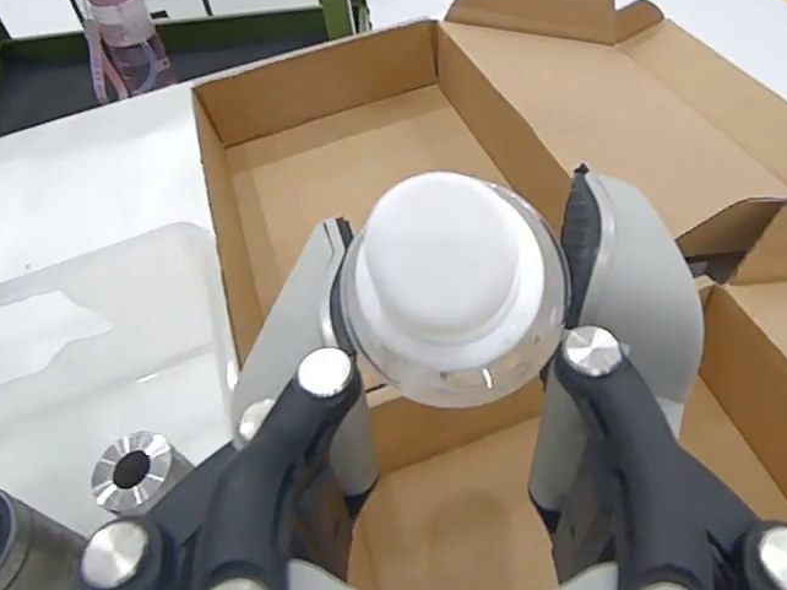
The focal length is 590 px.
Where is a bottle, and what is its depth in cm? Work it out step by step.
Location: (131, 59)
Opposite edges: (87, 37), (148, 14)
Size in the image = sqrt((148 - 87)^2 + (37 - 14)^2) = 65 px
Actual size: about 9.4 cm
Distance = focal length * actual size / size in the image = 590 * 9.4 / 65 = 85.3 cm
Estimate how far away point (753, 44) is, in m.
1.666
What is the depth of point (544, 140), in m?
0.392
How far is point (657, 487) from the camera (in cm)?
7.1
